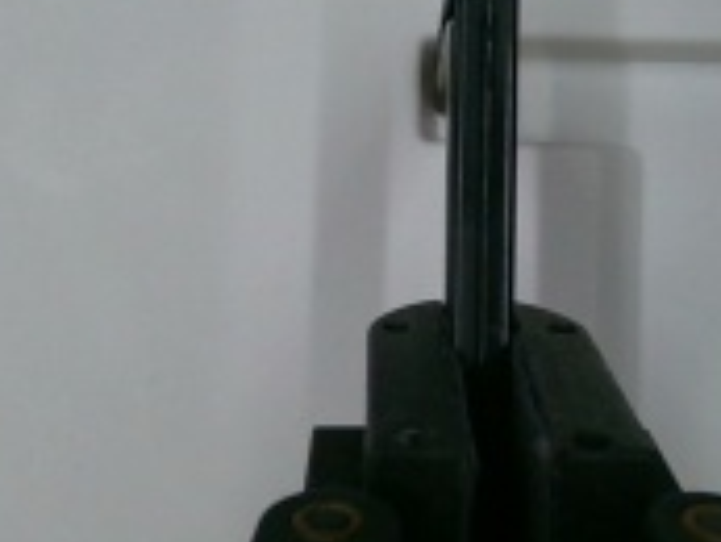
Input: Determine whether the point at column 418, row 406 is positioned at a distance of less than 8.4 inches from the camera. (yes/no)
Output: yes
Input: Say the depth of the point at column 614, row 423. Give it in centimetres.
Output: I'd say 8.4 centimetres.
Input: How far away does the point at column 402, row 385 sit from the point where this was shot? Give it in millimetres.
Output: I'd say 92 millimetres.
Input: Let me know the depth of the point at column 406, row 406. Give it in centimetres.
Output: 8.8 centimetres.
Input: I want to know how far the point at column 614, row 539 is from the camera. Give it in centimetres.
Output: It's about 7.9 centimetres away.
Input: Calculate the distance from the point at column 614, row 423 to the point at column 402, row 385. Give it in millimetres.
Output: It's about 21 millimetres.
